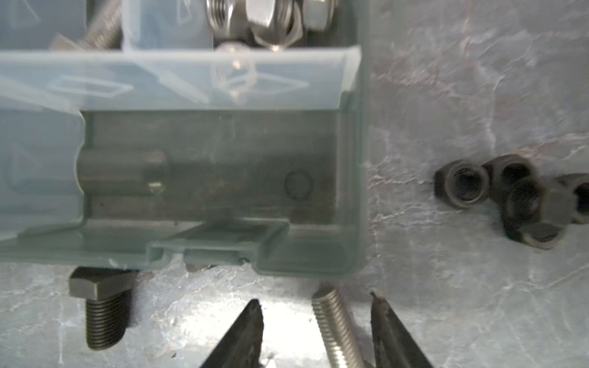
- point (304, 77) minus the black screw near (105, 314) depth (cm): -4
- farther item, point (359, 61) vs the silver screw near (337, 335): silver screw near (337, 335)
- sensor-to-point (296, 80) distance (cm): 9
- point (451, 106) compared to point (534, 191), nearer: point (534, 191)
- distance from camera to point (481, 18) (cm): 11
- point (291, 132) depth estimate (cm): 12
